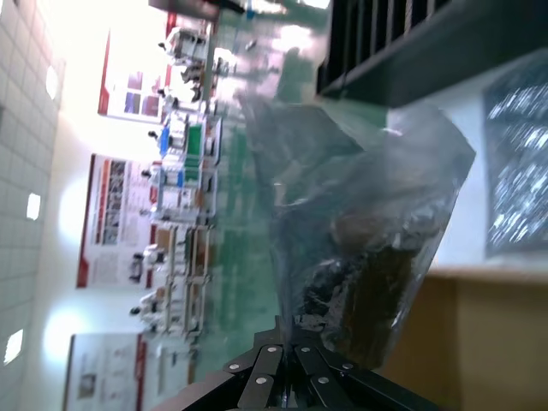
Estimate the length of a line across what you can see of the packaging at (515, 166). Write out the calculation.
Physical size ≈ 22.5 cm
Edges: (515, 68), (515, 252)
Apparent size = 252 - 68 = 184 px
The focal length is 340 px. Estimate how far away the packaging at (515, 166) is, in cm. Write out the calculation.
Distance from the camera = focal length * physical size / apparent size = 340 * 22.5 / 184 = 41.6 cm
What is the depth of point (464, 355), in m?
0.452
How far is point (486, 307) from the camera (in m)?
0.430
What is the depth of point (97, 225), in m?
6.118
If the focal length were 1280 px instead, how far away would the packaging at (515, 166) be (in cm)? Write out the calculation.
Distance from the camera = focal length * physical size / apparent size = 1280 * 22.5 / 184 = 156.5 cm
